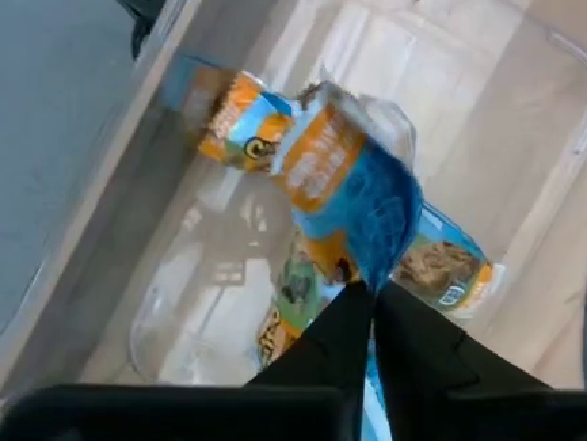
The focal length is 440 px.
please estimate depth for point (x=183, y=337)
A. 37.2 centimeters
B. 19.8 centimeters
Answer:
B
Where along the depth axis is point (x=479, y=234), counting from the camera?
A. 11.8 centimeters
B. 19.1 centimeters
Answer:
B
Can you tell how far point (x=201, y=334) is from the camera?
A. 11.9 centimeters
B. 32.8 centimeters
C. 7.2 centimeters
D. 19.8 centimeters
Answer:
D
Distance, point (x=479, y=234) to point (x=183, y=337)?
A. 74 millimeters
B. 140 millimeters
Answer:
B
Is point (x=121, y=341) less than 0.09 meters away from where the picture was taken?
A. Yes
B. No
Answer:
B
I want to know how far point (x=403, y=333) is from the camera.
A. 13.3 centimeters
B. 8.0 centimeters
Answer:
B
